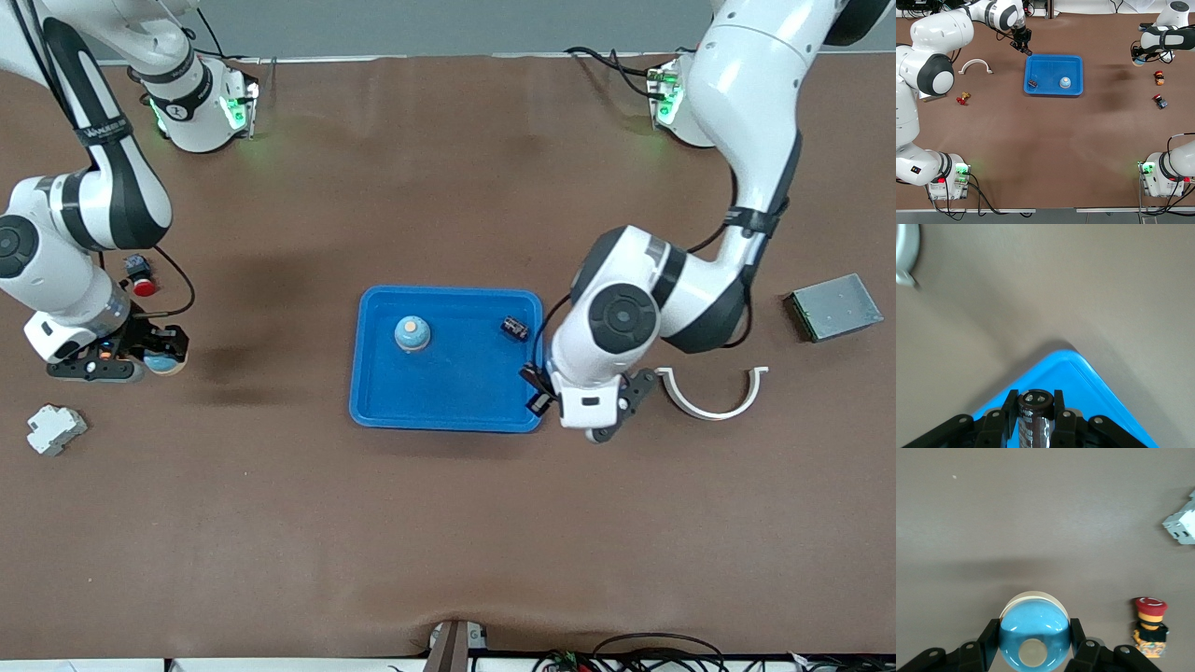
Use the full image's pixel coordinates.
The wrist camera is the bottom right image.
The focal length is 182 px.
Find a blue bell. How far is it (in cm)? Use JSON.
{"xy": [1034, 632], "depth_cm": 12.7}
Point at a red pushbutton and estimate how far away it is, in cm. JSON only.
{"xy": [1150, 625], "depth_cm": 24.1}
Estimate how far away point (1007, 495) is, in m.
0.256
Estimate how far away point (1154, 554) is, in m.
0.258
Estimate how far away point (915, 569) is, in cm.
26.8
